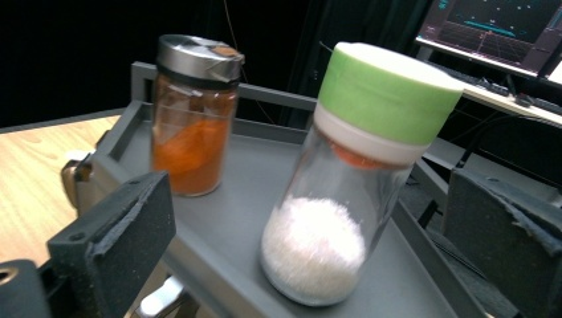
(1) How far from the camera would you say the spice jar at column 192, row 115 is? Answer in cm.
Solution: about 20.6 centimetres
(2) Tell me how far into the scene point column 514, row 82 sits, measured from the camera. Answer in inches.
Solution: about 70.2 inches
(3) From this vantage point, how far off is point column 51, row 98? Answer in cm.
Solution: about 101.1 centimetres
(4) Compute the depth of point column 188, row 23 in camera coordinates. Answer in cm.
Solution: about 120.6 centimetres
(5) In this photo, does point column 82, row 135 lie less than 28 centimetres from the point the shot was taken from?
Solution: no
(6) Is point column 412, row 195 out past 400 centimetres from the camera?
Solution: no
